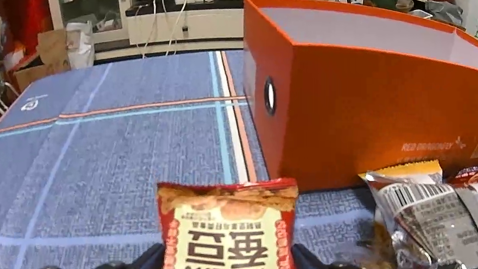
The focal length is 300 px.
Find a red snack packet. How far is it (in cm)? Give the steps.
Position in the image: (228, 255)
Opposite edges: (163, 262), (291, 253)
Size in pixels = √((291 - 163)² + (262 - 253)²) = 128 px
True size ≈ 5.5 cm
Distance from the camera = focal length · true size / size in pixels = 300 · 5.5 / 128 = 12.9 cm
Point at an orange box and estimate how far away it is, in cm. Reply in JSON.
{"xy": [377, 111], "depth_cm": 16.1}
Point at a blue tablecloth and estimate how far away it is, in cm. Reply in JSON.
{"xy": [97, 168], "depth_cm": 22.6}
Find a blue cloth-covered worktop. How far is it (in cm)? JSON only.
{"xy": [73, 168], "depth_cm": 22.7}
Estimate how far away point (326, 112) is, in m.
0.160
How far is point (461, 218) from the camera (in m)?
0.105
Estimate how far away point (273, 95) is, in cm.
18.1
